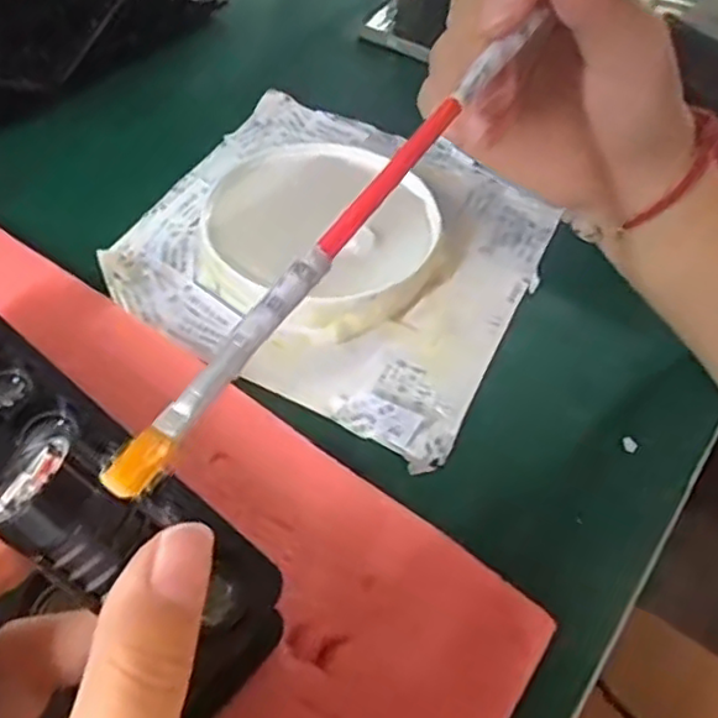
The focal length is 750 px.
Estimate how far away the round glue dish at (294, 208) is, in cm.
38.7
